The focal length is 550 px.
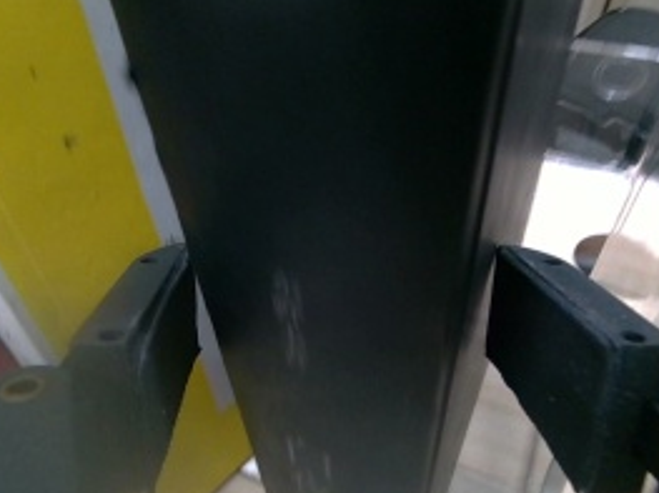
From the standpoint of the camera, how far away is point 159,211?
0.12 m

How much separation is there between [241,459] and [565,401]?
6.74 inches

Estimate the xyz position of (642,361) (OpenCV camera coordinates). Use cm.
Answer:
(3.9, 1.4, 7.0)

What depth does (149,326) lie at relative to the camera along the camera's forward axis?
0.07 metres

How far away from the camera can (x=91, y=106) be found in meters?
0.10

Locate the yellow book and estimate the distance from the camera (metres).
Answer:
(16, 138), 0.095 metres

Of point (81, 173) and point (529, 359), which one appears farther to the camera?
point (81, 173)

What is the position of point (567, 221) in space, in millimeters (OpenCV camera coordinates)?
(139, -15, 328)

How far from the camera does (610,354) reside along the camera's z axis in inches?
2.75

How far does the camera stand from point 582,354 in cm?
7.5

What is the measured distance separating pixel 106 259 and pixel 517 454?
18.8 cm

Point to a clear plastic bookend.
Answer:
[642,201]

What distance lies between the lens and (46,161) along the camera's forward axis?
10.1 cm

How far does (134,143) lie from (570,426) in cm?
9.7

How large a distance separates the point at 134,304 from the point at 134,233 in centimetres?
5.0

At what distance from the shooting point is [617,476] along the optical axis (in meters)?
0.07

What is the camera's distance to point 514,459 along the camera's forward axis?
229 millimetres

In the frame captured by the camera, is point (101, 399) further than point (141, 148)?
No

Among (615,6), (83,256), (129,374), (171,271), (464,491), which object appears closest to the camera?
(129,374)
